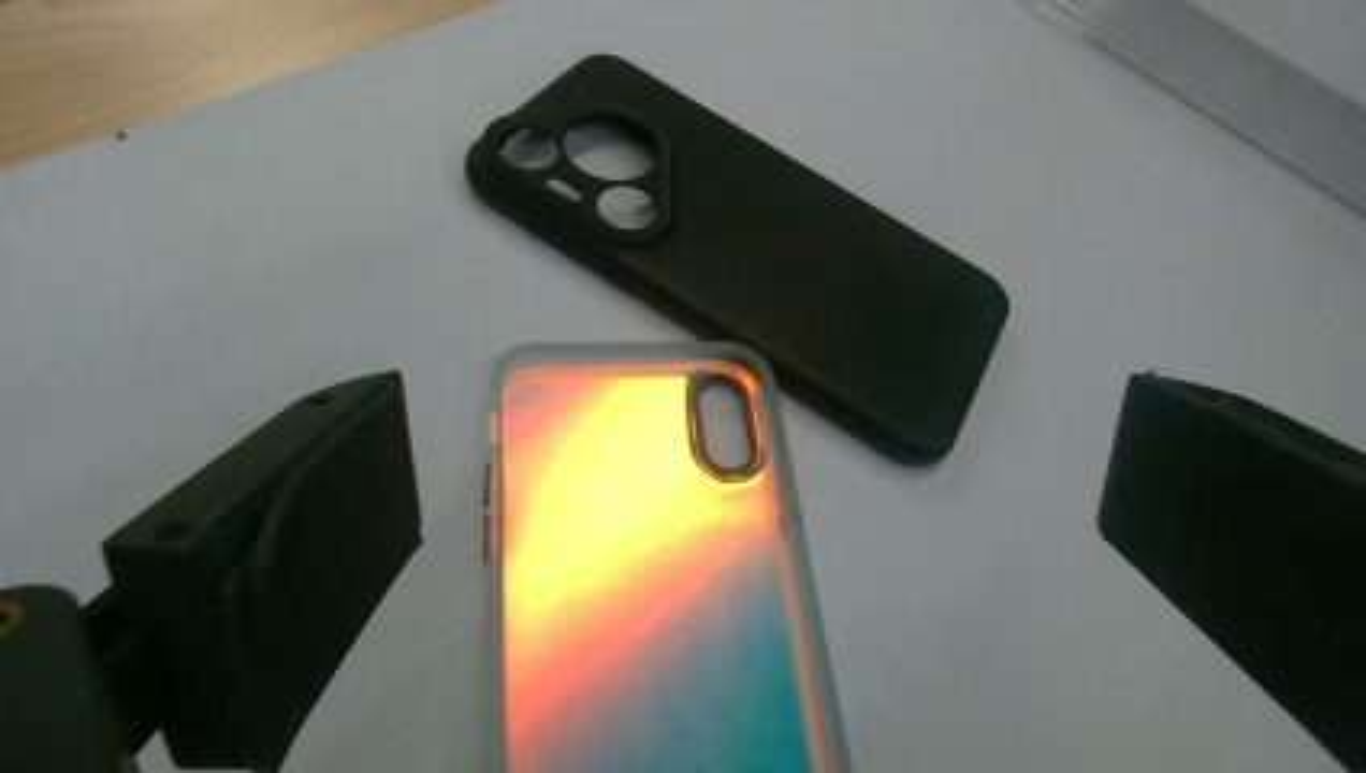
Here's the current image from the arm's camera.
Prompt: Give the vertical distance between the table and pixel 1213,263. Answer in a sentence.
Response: It's 0.0 inches up.

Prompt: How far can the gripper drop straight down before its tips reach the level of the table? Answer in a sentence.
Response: The drop is 2.8 inches.

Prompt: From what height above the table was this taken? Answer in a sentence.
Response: It's 6.6 inches up.

